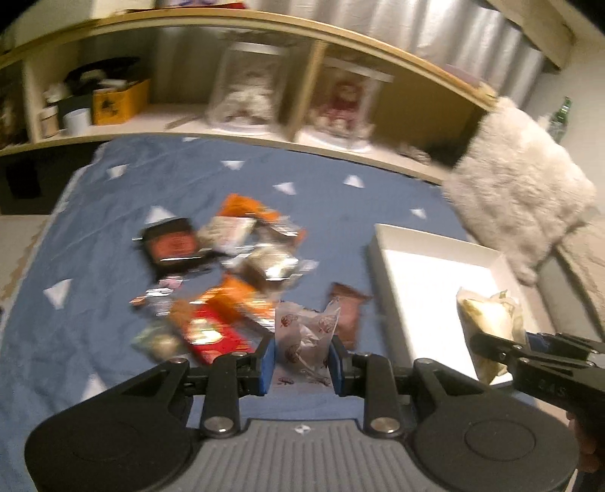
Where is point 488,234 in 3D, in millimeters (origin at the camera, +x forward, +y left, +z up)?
(579, -461, 102)

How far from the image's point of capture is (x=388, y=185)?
0.600 meters

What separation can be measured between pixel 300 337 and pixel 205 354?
0.161 metres

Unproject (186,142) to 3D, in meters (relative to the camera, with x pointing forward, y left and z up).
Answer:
(0.501, 0.237, 0.276)

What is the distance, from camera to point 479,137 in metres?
0.556

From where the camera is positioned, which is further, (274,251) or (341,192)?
(341,192)

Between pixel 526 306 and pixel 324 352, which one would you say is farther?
pixel 526 306

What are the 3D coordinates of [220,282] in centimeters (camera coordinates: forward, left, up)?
(34.6, 10.2, -0.8)

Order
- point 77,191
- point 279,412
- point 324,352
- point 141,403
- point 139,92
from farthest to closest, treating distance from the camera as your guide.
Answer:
point 139,92, point 77,191, point 279,412, point 324,352, point 141,403

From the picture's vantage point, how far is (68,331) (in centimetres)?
23.1

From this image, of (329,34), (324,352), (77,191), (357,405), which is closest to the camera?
(324,352)

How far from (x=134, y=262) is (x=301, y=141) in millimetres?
468

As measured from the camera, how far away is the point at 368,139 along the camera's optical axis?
0.672 metres

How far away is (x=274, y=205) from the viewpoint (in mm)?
454

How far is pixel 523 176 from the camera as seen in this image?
473 mm

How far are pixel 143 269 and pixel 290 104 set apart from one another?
20.17 inches

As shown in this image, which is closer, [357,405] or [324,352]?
[324,352]

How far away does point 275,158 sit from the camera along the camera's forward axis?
0.540 m

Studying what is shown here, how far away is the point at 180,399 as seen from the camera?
3.00 inches

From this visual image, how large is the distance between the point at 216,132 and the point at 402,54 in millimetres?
446

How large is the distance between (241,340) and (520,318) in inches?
11.24

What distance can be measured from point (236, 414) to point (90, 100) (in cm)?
78.6

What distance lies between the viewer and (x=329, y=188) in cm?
53.1
